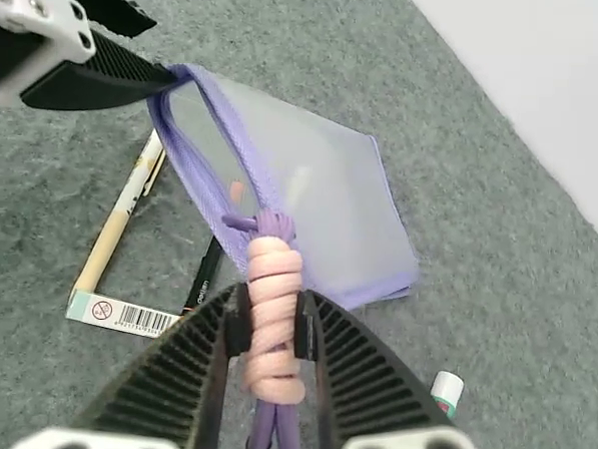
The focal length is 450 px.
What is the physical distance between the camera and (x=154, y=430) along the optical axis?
78 mm

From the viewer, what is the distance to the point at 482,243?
41.4 cm

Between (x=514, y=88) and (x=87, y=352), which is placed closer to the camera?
(x=87, y=352)

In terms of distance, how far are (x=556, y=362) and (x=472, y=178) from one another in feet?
0.60

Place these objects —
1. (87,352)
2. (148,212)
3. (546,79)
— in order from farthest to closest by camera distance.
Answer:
(546,79) → (148,212) → (87,352)

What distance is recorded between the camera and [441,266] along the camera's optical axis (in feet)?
1.26

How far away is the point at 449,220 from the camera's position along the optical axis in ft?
1.33

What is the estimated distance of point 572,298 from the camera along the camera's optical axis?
442 millimetres

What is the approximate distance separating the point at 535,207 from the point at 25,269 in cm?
44.8

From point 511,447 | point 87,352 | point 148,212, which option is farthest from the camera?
point 511,447

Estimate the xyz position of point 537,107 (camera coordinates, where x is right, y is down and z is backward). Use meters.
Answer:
(0.248, -0.122, -0.468)

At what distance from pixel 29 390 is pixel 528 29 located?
493 millimetres

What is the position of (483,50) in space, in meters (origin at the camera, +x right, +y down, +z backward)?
(0.192, -0.181, -0.470)

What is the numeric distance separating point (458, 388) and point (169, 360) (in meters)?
0.29

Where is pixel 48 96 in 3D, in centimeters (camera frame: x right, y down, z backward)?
(-7.9, -4.0, -14.5)

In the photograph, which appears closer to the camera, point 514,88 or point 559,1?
point 559,1

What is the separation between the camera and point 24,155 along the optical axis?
276 mm

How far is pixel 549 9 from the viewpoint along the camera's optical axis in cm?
41.0

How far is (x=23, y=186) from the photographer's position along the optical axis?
0.27m

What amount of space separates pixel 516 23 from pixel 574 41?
0.182ft

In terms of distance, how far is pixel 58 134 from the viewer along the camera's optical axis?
0.946ft

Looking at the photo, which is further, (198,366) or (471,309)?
(471,309)

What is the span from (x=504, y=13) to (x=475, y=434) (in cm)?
38.3
